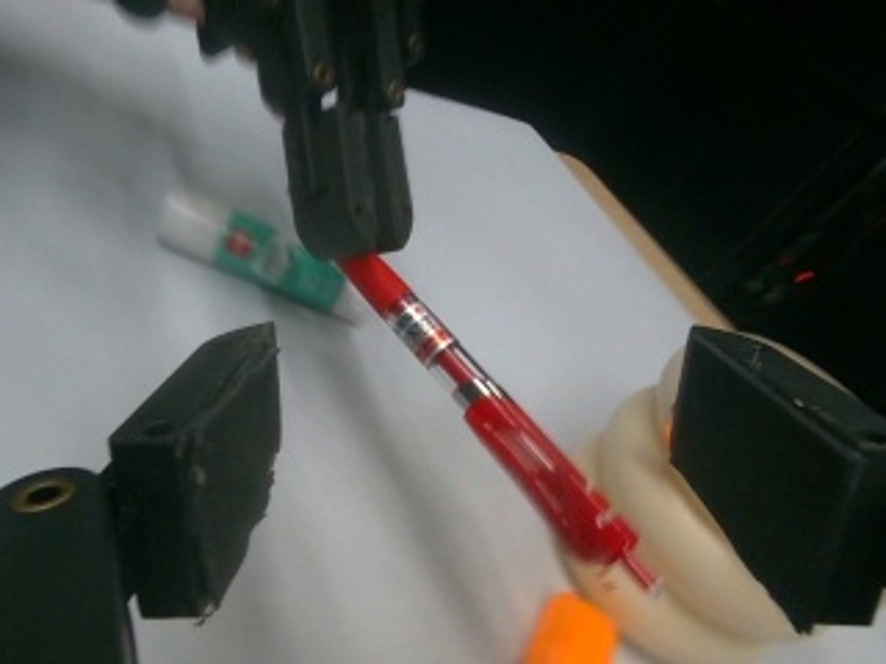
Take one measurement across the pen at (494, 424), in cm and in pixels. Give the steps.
True size ≈ 1.3 cm
Edges: (479, 439), (518, 404)
Size in pixels = sqrt((518 - 479)^2 + (439 - 404)^2) = 52 px
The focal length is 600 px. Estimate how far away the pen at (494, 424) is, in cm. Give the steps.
Depth = focal length * true size / size in pixels = 600 * 1.3 / 52 = 15.0 cm
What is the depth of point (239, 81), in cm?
39.5
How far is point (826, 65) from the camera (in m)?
1.208
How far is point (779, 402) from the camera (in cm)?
7.7
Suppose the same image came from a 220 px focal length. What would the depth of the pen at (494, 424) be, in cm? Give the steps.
Depth = focal length * true size / size in pixels = 220 * 1.3 / 52 = 5.5 cm
